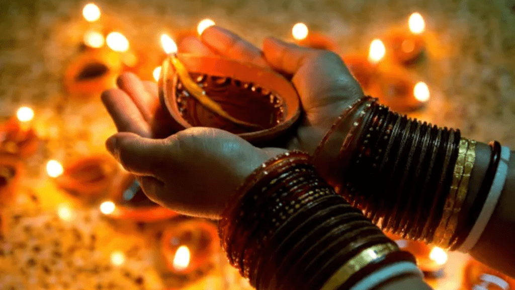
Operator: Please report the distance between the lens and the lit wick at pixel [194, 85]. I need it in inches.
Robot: 19.7 inches
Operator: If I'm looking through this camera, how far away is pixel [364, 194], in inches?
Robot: 17.5 inches
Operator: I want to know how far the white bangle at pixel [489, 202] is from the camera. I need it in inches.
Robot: 16.5 inches
